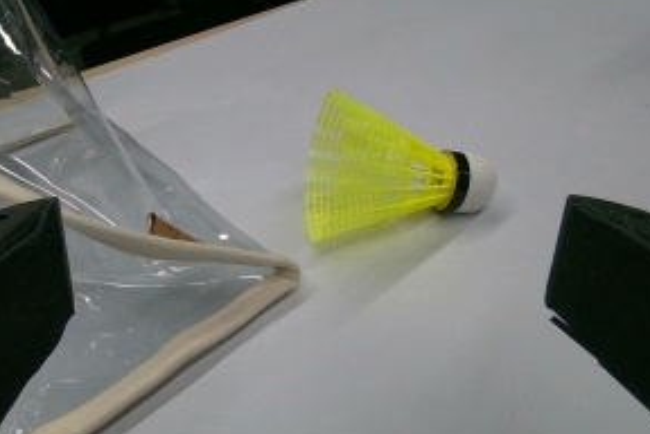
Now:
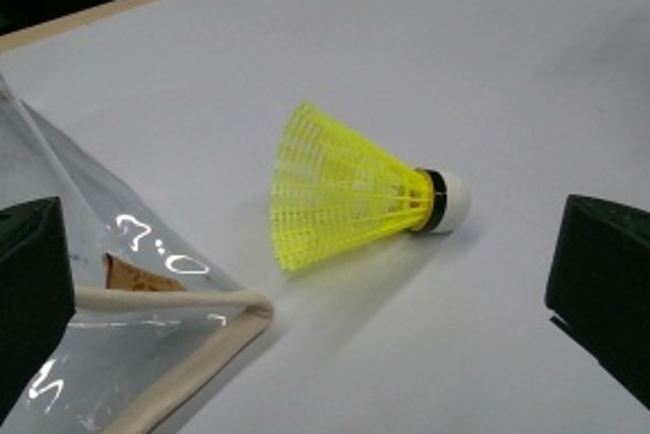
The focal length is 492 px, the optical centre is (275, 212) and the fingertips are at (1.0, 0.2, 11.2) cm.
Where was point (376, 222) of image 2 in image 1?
[399, 197]
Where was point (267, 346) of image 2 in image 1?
[295, 305]
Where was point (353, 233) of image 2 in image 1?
[375, 206]
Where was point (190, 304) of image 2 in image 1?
[222, 256]
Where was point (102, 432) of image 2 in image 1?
[139, 367]
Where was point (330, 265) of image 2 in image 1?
[359, 240]
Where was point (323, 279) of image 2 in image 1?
[352, 252]
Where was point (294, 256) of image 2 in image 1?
[320, 226]
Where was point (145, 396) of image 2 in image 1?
[180, 338]
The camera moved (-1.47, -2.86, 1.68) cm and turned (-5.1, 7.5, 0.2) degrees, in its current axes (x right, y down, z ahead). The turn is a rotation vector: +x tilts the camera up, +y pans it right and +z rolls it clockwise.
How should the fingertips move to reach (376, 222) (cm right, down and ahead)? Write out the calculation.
Same point in image 1: (399, 197)
Lens distortion: small
With the camera's turn undone = (399, 197) rotated by (5.1, -7.5, -0.2) degrees = (333, 153)
Parallax in y = 153 - 222 = -69 px
Pixels from centre = 153 - 212 = -59 px
Depth = (focal length * move down - pixels from centre * move ahead) / parallax = (492 * (-2.86) - (-59) * 1.68) / (-69) = (-1407.12 - (-99.12)) / (-69) = -1308 / (-69) = 19.0 cm
Right of the camera = (x - centre x) * depth / focal length = (376 - 275) * 19.0 / 492 = 3.9 cm
Down from the camera = (y - centre y) * depth / focal length = (222 - 212) * 19.0 / 492 = 0.4 cm
From the fingertips = (right, down, depth) - fingertips = (3.9, 0.4, 19.0) - (1.0, 0.2, 11.2) = (2.9, 0.2, 7.8) cm
Between the fingers? no
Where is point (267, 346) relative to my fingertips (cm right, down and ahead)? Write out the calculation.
Same point in image 1: (295, 305)
Lens distortion: small
With the camera's turn undone = (295, 305) rotated by (5.1, -7.5, -0.2) degrees = (231, 260)
Parallax in y = 260 - 346 = -86 px
Pixels from centre = 260 - 212 = 48 px
Depth = (focal length * move down - pixels from centre * move ahead) / parallax = (492 * (-2.86) - 48 * 1.68) / (-86) = (-1407.12 - 80.64) / (-86) = -1487.76 / (-86) = 17.3 cm
Right of the camera = (x - centre x) * depth / focal length = (267 - 275) * 17.3 / 492 = -0.3 cm
Down from the camera = (y - centre y) * depth / focal length = (346 - 212) * 17.3 / 492 = 4.7 cm
From the fingertips = (right, down, depth) - fingertips = (-0.3, 4.7, 17.3) - (1.0, 0.2, 11.2) = (-1.3, 4.5, 6.1) cm
Between the fingers? no
